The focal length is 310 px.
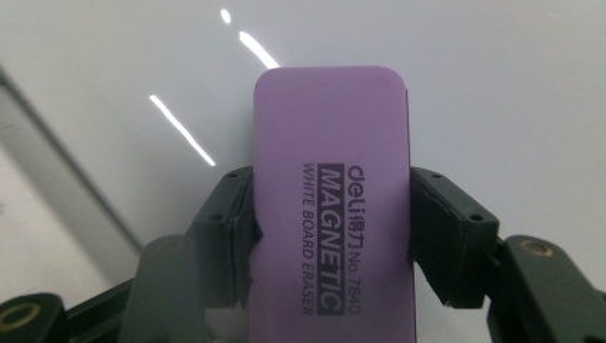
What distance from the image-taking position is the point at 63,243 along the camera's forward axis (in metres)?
0.13

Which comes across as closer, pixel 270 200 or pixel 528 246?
pixel 528 246

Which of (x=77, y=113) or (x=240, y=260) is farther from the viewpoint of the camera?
(x=77, y=113)

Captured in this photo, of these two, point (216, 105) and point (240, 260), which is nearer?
point (240, 260)

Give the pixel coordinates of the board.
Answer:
[463, 79]

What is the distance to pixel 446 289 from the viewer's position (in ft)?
0.24

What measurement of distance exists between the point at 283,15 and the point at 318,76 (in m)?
0.06

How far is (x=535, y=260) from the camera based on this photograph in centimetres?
5.9

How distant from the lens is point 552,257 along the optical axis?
0.198 ft

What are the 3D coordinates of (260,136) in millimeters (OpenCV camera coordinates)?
(-12, -10, 89)

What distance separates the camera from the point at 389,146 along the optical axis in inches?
3.46

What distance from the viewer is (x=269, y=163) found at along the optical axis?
8.9 cm

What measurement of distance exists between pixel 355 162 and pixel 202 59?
0.08m

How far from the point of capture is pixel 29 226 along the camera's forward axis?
0.13 m

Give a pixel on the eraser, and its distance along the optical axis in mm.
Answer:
(332, 193), 87 mm

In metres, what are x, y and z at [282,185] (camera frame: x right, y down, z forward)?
(-0.006, 0.004, 0.088)

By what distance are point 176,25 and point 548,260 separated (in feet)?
0.48

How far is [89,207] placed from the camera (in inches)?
5.64
